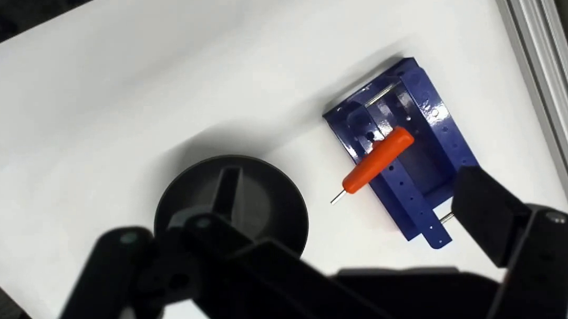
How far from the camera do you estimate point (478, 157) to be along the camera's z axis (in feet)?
1.782

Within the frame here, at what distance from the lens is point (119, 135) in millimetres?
492

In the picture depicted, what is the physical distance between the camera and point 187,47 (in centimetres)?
48.3

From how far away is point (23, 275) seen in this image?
502 mm

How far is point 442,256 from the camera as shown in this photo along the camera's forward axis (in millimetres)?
575

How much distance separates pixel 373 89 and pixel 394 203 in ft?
0.523

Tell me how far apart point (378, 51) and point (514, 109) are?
0.709 feet

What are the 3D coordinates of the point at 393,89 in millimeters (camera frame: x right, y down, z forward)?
(141, -90, 500)

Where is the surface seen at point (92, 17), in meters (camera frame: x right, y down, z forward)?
(-0.222, -0.165, 0.455)

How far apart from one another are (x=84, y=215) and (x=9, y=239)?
0.096m

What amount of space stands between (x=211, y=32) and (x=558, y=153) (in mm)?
540

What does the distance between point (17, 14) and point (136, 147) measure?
94.9cm

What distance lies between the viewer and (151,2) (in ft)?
1.529

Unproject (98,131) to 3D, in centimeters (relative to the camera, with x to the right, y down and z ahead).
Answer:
(-23.2, -3.5, 48.7)

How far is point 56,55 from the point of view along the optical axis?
0.457 m

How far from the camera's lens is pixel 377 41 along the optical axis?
0.504 meters

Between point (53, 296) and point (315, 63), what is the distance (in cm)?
46.4

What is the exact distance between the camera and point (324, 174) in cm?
52.8
